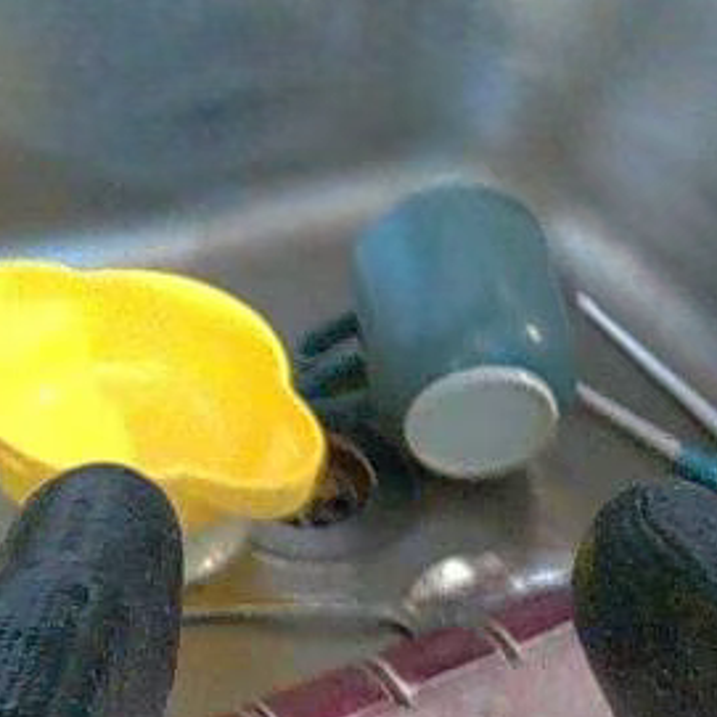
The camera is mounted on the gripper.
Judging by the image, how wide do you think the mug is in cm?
Something like 10.0cm.
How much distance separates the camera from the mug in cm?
Depth: 36.8cm.
